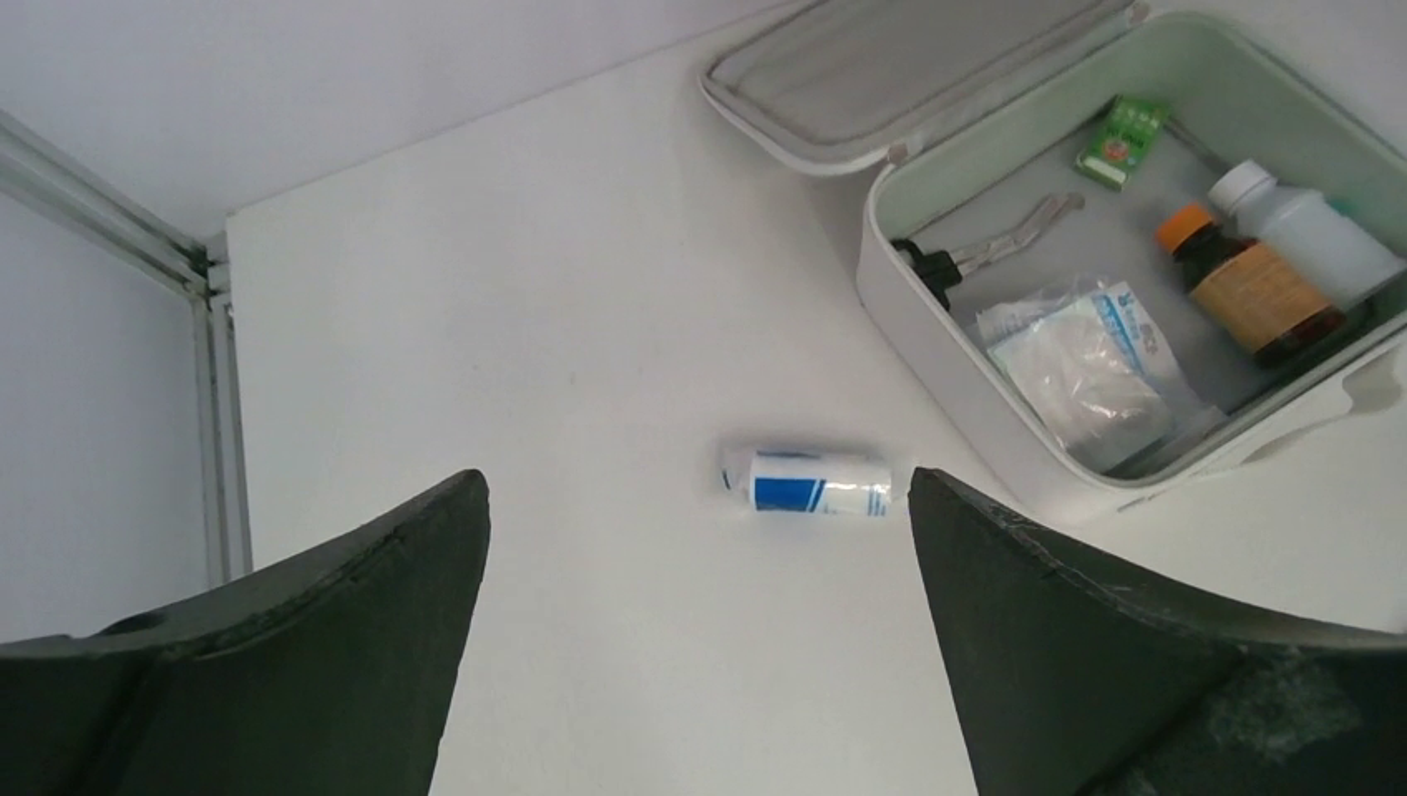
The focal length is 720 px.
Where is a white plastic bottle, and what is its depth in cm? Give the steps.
Location: (1286, 216)
Edge pixels: (1286, 257), (1328, 204)
Size in the image = sqrt((1328 - 1286)**2 + (257 - 204)**2) = 68 px
Actual size ~ 3.5 cm
Depth = focal length * actual size / size in the image = 720 * 3.5 / 68 = 37.1 cm
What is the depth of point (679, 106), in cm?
55.2
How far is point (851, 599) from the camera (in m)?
0.41
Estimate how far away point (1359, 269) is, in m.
0.38
